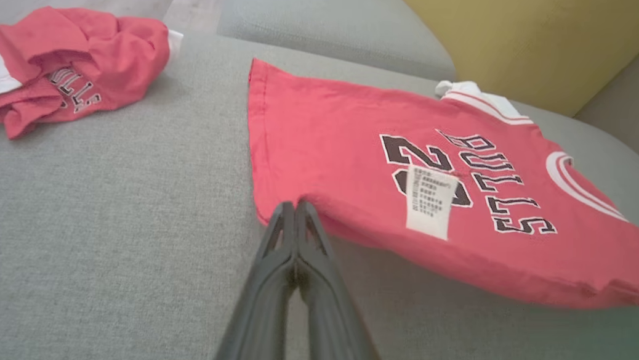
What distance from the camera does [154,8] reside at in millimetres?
1241

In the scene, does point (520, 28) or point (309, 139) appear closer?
point (309, 139)

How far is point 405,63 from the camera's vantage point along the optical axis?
68.7cm

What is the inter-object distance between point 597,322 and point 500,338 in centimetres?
11.8

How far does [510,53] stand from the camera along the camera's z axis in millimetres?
689

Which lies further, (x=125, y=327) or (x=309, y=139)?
(x=309, y=139)

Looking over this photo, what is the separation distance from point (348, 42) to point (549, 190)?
1.519 ft

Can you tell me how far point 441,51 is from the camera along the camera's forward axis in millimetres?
764

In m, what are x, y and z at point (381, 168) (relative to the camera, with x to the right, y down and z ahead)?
(0.061, -0.011, 0.303)

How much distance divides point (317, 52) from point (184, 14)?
1.003 meters

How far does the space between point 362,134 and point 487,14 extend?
0.638 metres

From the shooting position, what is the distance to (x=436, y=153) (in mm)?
347

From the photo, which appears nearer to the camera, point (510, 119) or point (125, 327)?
point (125, 327)

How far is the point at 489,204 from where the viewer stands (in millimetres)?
311

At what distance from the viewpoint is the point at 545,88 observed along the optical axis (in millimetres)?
723

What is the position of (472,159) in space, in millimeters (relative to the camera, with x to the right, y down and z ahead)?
(175, -24, 358)

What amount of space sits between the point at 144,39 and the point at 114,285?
0.787ft

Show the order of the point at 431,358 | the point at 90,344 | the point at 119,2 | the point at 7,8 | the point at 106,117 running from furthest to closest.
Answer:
1. the point at 119,2
2. the point at 7,8
3. the point at 106,117
4. the point at 431,358
5. the point at 90,344

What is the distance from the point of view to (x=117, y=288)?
0.177 meters

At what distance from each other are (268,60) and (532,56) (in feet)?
1.960

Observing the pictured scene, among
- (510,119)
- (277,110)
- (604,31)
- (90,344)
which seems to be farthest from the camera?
(604,31)

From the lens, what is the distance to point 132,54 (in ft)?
0.890

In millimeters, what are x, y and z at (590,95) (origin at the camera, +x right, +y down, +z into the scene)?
(661, -207, 764)
